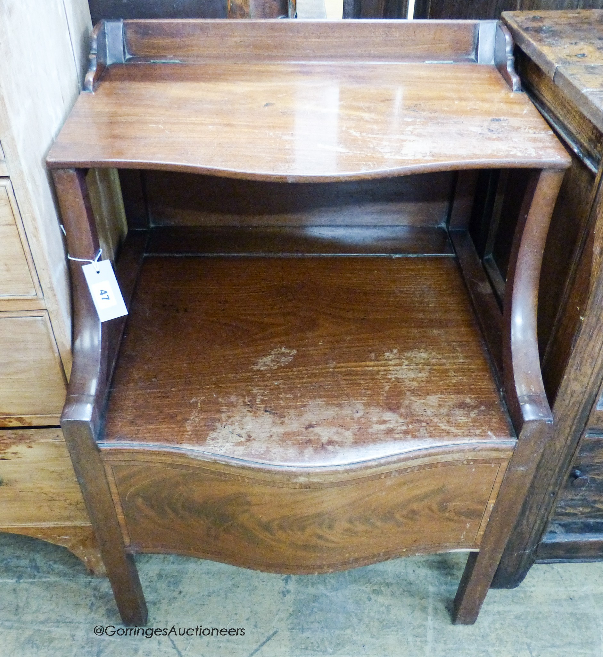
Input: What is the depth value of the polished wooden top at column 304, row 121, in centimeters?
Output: 111.4 cm.
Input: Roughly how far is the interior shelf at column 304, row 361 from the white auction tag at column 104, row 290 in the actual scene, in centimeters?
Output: 26.4 cm.
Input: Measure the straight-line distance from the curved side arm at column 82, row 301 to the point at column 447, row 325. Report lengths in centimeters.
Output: 47.1 cm.
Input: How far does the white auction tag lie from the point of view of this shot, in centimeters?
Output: 114.4 cm.
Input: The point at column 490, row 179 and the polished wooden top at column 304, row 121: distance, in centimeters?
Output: 36.6 cm.
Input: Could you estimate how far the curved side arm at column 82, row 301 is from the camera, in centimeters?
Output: 114.9 cm.
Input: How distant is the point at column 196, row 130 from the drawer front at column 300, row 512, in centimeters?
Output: 46.6 cm.
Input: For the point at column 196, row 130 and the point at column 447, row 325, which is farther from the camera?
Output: The point at column 447, row 325.
